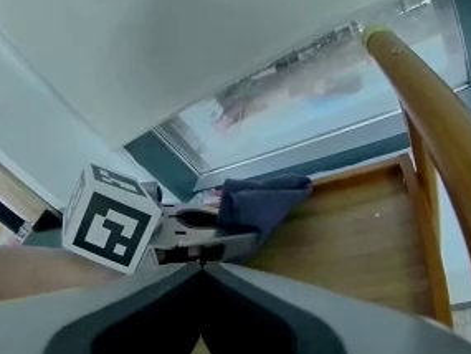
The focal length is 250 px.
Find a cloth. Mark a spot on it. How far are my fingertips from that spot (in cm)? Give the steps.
Where the fingertips would meet: pixel (193, 260), depth ≈ 10.7 cm
Cloth: pixel (253, 204), depth ≈ 26.3 cm
Forward = object depth − fingertip depth = 26.3 − 10.7 = 15.6 cm
Right of the fingertips ≈ 5.5 cm
Down from the fingertips ≈ 1.3 cm
Straight-line distance = √(forward² + right² + down²) = √(15.6² + 5.5² + 1.3²) = 16.6 cm
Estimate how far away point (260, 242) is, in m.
0.27
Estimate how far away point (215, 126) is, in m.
1.10
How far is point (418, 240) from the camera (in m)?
0.16
